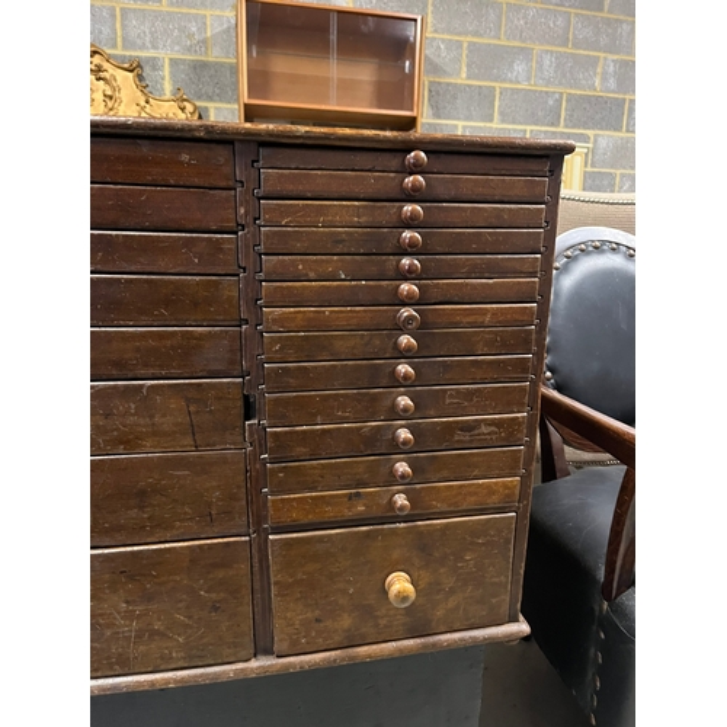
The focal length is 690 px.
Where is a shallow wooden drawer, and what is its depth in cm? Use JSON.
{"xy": [400, 186], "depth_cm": 95.2}
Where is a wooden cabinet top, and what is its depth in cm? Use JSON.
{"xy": [322, 134], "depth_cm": 90.8}
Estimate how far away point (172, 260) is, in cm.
91.9
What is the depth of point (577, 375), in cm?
140.8
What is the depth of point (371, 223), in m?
0.95
